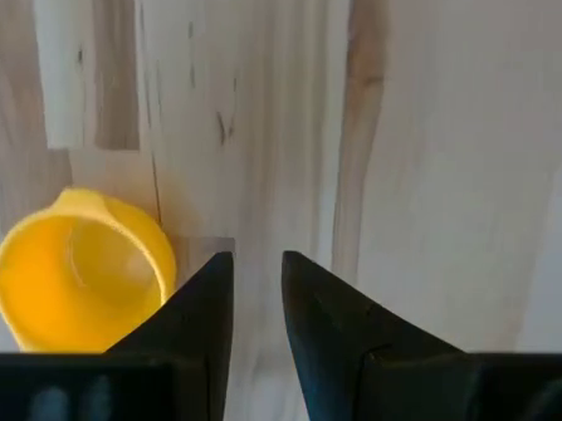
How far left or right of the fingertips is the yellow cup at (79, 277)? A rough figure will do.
8 cm to the left
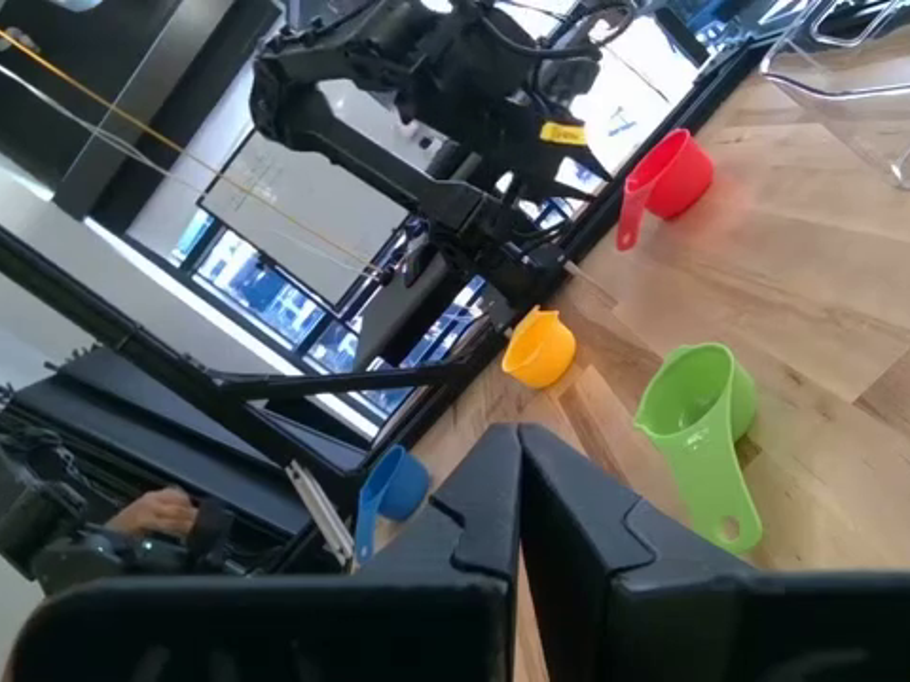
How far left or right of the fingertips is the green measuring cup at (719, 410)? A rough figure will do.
12 cm to the right
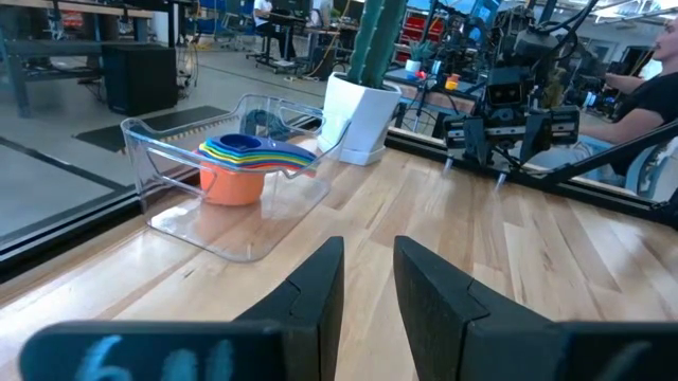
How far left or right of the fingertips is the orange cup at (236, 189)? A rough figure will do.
14 cm to the left
